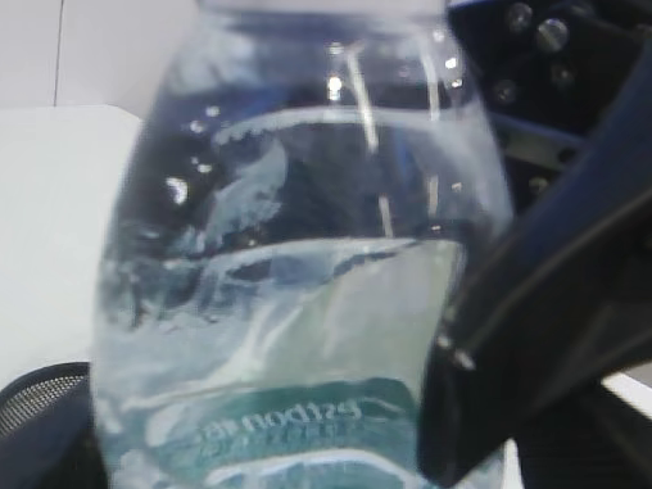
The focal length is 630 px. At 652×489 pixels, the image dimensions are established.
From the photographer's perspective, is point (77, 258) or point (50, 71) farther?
point (50, 71)

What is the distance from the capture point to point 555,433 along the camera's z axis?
102mm

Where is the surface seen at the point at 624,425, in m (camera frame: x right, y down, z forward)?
(0.042, 0.025, 0.090)

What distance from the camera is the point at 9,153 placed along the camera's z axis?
2.731 ft

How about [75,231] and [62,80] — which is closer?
[75,231]

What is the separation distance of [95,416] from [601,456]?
71mm

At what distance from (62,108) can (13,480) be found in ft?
3.53

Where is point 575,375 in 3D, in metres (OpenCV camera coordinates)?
(0.037, 0.019, 0.094)

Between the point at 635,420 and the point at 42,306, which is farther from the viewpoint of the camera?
the point at 42,306

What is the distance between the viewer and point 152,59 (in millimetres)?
1138

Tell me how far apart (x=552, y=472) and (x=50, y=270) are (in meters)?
0.59

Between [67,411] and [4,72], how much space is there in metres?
1.00

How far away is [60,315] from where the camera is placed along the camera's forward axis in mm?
558

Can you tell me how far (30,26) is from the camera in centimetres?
93.7

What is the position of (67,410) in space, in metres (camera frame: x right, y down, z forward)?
(-0.037, 0.024, 0.092)

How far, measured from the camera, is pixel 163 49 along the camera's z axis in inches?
45.17

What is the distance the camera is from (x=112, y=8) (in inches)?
40.44

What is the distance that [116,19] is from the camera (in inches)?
41.10

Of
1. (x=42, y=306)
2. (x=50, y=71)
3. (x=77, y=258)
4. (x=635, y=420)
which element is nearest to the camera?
(x=635, y=420)

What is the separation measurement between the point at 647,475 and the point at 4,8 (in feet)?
3.36

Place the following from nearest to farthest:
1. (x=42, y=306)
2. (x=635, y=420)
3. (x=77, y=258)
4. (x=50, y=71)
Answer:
(x=635, y=420) → (x=42, y=306) → (x=77, y=258) → (x=50, y=71)

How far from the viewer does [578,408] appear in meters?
0.10

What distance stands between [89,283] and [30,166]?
11.26 inches
